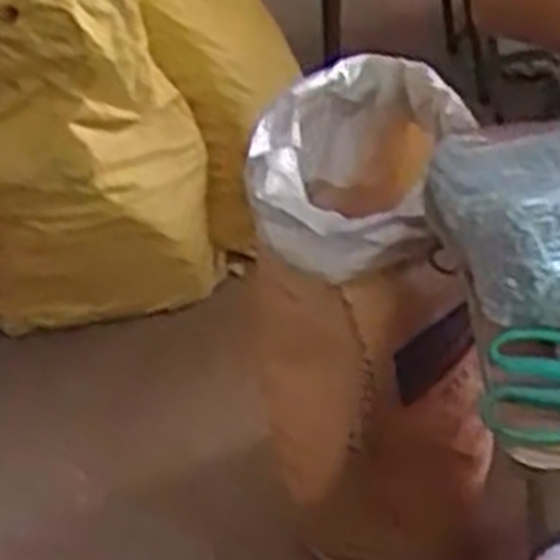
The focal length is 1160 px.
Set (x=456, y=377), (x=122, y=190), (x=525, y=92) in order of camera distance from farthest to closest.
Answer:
(x=525, y=92) > (x=122, y=190) > (x=456, y=377)

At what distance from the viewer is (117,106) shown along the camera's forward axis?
1756mm

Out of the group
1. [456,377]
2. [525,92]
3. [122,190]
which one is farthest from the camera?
[525,92]

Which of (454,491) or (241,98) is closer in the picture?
(454,491)

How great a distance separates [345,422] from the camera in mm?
1322

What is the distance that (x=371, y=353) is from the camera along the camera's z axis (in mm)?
1237

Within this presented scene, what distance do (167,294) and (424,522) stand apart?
27.12 inches

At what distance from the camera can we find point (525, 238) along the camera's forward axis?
0.773m

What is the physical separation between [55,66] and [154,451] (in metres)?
0.593

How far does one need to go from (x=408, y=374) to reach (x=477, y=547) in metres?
0.259

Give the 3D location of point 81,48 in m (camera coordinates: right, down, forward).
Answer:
(-0.284, -0.331, 1.701)

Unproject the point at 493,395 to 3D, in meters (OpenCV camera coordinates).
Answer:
(0.138, 0.075, 0.741)

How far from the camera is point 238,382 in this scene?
6.335 feet

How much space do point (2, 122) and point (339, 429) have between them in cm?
76.2

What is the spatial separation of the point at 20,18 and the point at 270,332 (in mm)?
574

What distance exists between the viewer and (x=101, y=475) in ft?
5.862

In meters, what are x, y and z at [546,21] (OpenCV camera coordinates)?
(0.258, -0.250, 1.110)

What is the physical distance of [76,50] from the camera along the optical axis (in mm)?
1700

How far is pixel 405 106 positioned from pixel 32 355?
84.3 centimetres

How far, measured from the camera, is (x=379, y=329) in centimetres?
123.2

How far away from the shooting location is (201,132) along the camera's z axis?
75.40 inches

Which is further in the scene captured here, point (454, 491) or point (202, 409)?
point (202, 409)

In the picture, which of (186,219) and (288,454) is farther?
(186,219)
